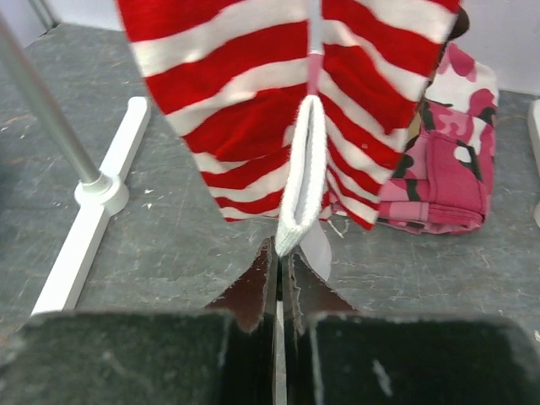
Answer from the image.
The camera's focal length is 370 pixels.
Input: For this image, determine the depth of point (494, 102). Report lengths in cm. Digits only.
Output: 45.8
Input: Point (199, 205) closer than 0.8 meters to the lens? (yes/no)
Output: yes
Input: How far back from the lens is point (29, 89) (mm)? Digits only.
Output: 340
